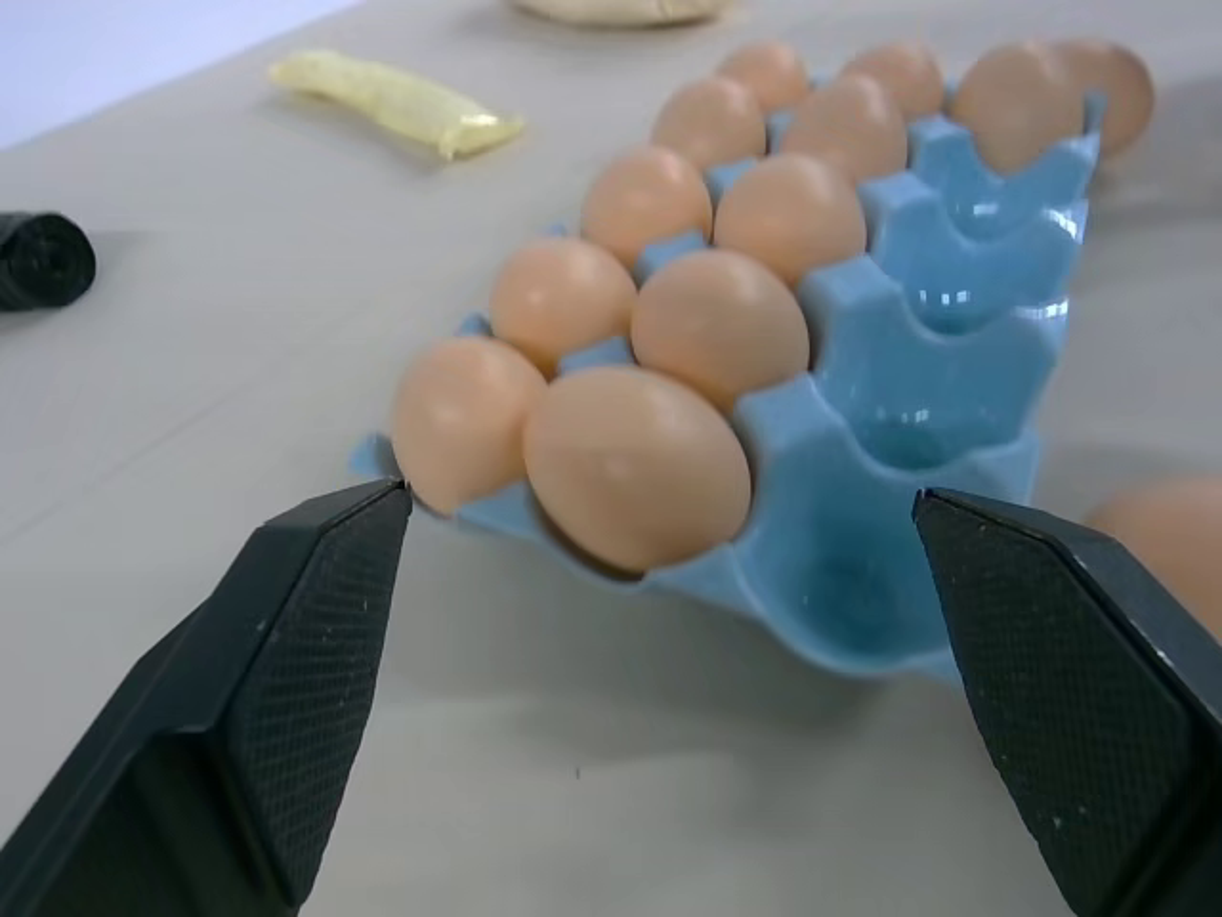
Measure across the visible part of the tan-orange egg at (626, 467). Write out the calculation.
Actual size ≈ 4.0 cm
Edge pixels: (545, 508), (724, 418)
Apparent size = sqrt((724 - 545)^2 + (508 - 418)^2) = 200 px
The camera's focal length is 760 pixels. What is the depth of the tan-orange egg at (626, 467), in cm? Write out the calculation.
Depth = focal length * actual size / apparent size = 760 * 4.0 / 200 = 15.2 cm
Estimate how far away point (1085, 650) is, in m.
0.068
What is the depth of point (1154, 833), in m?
0.061
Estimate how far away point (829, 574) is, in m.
0.145
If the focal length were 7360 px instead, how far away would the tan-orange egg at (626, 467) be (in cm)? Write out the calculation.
Depth = focal length * actual size / apparent size = 7360 * 4.0 / 200 = 147.2 cm
